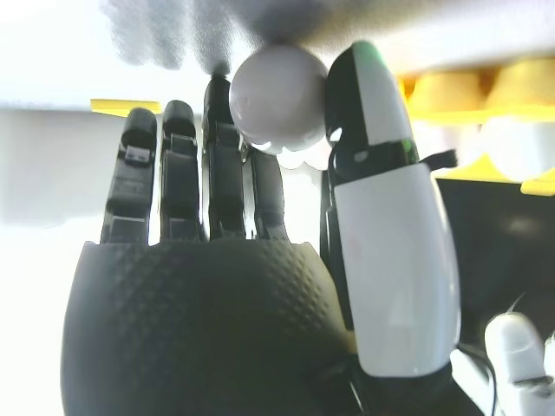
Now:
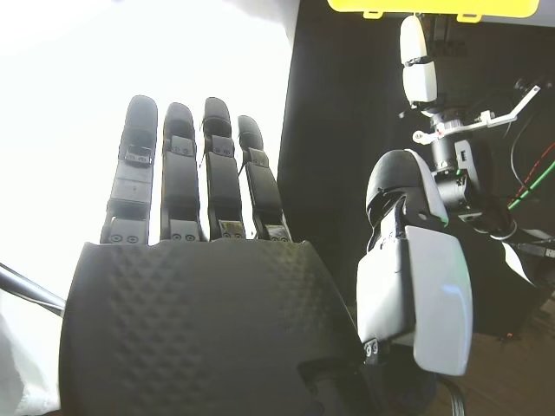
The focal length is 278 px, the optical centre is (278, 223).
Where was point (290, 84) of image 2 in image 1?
[325, 221]
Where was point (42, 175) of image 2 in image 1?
[46, 399]
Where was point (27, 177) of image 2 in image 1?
[31, 405]
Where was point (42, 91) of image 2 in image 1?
[46, 317]
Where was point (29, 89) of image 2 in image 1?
[33, 318]
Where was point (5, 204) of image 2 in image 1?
out of view
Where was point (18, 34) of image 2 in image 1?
[20, 270]
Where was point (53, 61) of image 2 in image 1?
[56, 285]
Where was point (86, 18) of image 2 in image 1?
[89, 234]
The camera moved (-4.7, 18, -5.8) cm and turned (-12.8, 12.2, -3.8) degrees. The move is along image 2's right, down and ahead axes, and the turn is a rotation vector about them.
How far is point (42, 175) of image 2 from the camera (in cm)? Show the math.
Match in image 1: (46, 399)
Lens distortion: too large to triangulate
Depth: about 32.8 cm
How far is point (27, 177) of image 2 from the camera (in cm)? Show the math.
Match in image 1: (31, 405)
Lens distortion: too large to triangulate
Depth: about 31.8 cm
